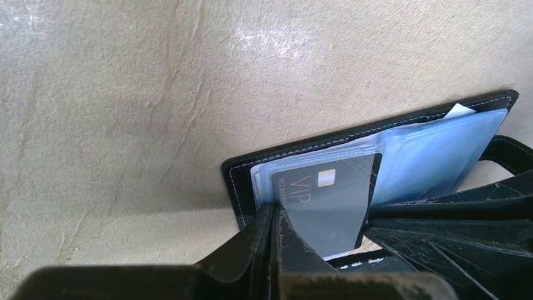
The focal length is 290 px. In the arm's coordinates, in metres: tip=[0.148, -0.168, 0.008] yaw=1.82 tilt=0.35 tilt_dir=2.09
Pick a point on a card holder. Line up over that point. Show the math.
Card holder: at (495, 100)
Spot straight below the gripper: (269, 202)
Offset right in the picture ~ 0.126 m
Offset up in the picture ~ 0.041 m
Picture right, in the arm's axes = (cos(yaw), sin(yaw)) = (cos(1.82), sin(1.82)) = (-0.247, 0.969)
Picture up, in the arm's axes = (-sin(yaw), cos(yaw)) = (-0.969, -0.247)
Move = offset right * picture right + offset up * picture up = 0.126 * (-0.247, 0.969) + 0.041 * (-0.969, -0.247) = (-0.071, 0.112) m
New position = tip + move = (0.148, -0.168) + (-0.071, 0.112) = (0.077, -0.056) m
Length of the move = sqrt((-0.071)**2 + 0.112**2) = 0.133 m
Already lined up (within 0.02 m)? 0.133 >= 0.02, so no
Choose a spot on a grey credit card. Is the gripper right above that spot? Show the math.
Grey credit card: at (324, 190)
Spot straight below the gripper: (269, 202)
Offset right in the picture ~ 0.027 m
Offset up in the picture ~ 0.009 m
Picture right, in the arm's axes = (cos(yaw), sin(yaw)) = (cos(1.82), sin(1.82)) = (-0.247, 0.969)
Picture up, in the arm's axes = (-sin(yaw), cos(yaw)) = (-0.969, -0.247)
Move = offset right * picture right + offset up * picture up = 0.027 * (-0.247, 0.969) + 0.009 * (-0.969, -0.247) = (-0.015, 0.024) m
New position = tip + move = (0.148, -0.168) + (-0.015, 0.024) = (0.133, -0.144) m
Length of the move = sqrt((-0.015)**2 + 0.024**2) = 0.028 m
Lined up (within 0.02 m)? 0.028 >= 0.02, so no
